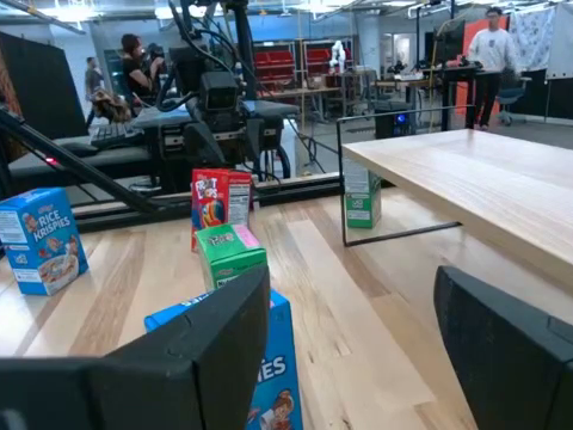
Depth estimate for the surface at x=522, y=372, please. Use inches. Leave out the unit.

2.5

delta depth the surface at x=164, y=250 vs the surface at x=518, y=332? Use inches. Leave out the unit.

19.7

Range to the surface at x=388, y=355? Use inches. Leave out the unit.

12.9

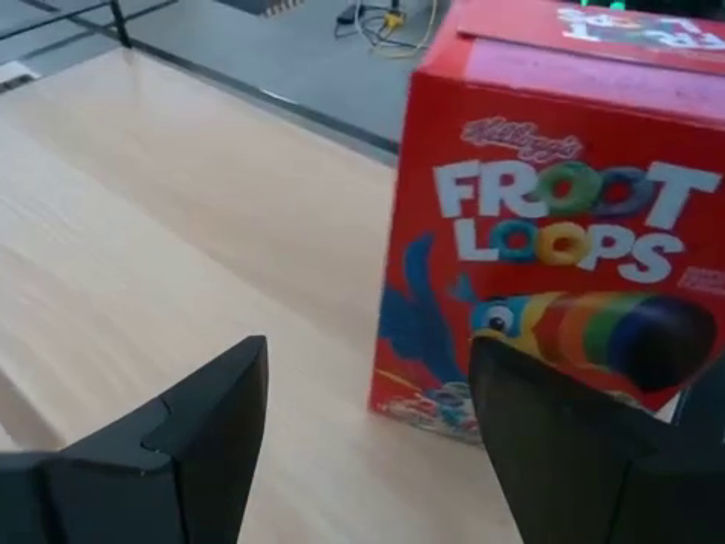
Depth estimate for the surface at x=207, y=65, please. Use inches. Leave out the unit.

104.4

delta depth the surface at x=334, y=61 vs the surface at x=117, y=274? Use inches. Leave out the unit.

101.1

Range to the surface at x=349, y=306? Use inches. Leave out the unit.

7.8

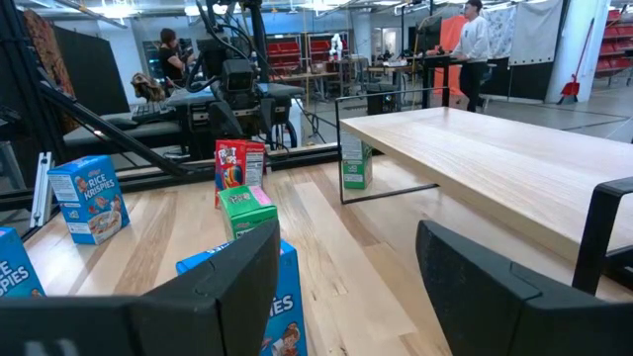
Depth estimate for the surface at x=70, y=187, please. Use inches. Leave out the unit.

17.6

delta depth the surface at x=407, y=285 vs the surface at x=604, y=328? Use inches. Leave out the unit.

11.8

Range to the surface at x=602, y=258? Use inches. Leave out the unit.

6.1

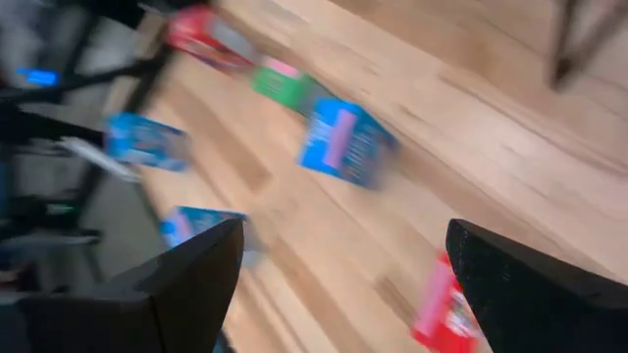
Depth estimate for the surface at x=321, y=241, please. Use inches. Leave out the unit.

17.0

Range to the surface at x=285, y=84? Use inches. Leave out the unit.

13.7

